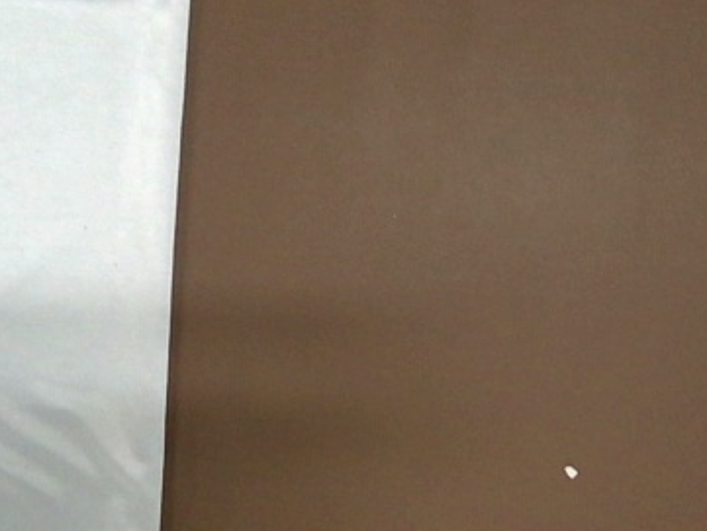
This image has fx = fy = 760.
### how far away is the point at [339, 504] from the camera in this shot
a: 1064 millimetres b: 563 millimetres
b

### Depth to the point at [400, 175], please.
a: 1073 millimetres b: 551 millimetres
b

### Can you estimate how far the point at [273, 38] is from the point at [594, 383]?
a: 343 millimetres b: 156 millimetres c: 71 millimetres
a

### what depth is the point at [439, 369] at
a: 1025 millimetres b: 556 millimetres
b

### What's the depth of the point at [345, 424] in this frame?
a: 561 millimetres b: 387 millimetres c: 811 millimetres d: 268 millimetres
a

### Is the point at [273, 38] out past 230 millimetres from the camera?
a: Yes b: No
a

